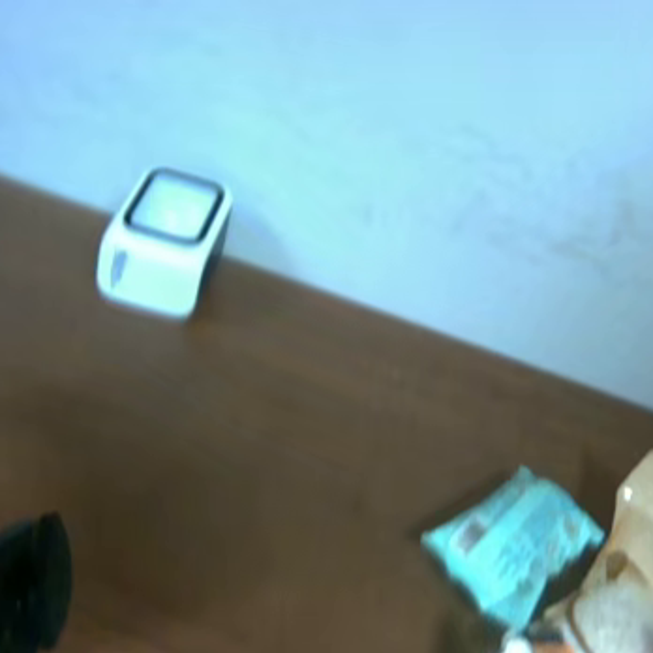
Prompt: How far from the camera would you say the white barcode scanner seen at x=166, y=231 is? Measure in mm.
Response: 538 millimeters

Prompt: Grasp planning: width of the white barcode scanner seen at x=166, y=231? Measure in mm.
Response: 95 millimeters

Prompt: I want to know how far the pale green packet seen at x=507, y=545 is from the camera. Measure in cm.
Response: 39.9 centimeters

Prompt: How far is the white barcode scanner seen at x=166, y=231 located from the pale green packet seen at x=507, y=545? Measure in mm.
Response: 379 millimeters

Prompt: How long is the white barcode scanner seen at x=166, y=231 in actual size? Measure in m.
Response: 0.136 meters

